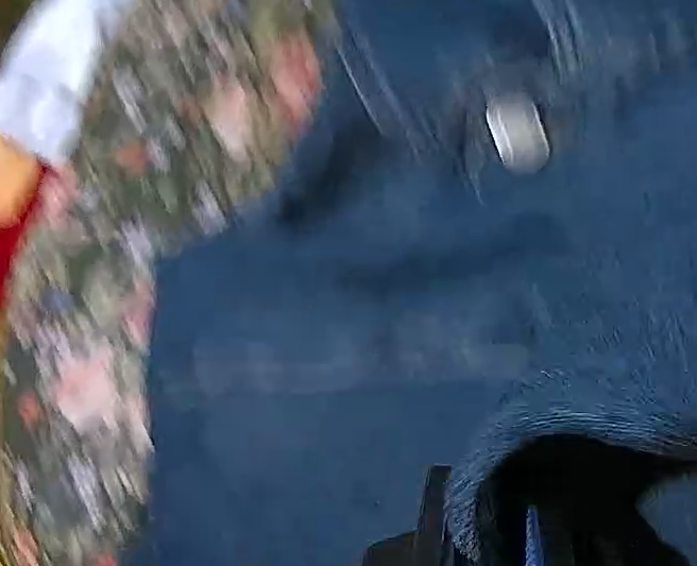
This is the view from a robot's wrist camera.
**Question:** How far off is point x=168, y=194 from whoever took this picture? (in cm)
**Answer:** 43.3

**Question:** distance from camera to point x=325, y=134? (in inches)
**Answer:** 10.3

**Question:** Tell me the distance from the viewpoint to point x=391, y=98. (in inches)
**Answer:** 8.9

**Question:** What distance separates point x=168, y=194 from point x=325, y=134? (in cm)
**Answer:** 20.6

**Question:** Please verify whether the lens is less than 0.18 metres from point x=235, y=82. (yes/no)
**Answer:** no

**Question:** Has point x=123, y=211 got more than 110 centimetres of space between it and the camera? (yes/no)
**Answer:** no

